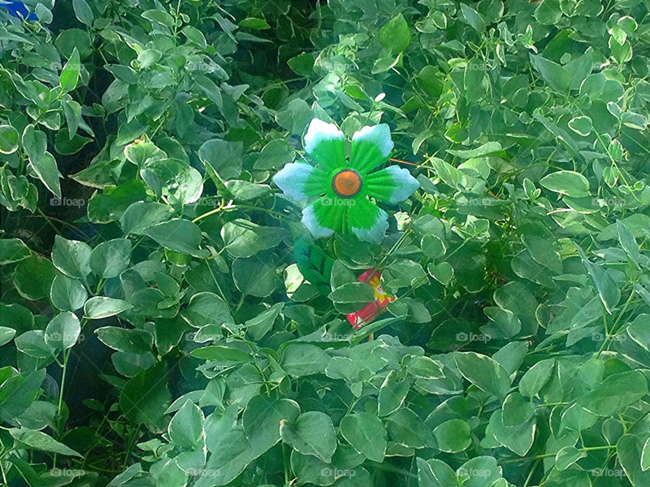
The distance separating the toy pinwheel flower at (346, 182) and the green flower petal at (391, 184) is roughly 3.7 centimetres.
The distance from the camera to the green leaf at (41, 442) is 80.1 centimetres.
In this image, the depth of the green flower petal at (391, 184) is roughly 91.5 centimetres.
